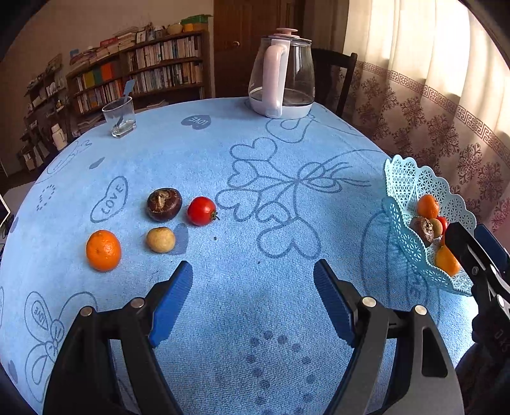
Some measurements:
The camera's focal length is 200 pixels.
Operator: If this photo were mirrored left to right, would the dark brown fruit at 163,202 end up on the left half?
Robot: no
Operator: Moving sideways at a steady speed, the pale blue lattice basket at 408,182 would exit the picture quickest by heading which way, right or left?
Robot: right
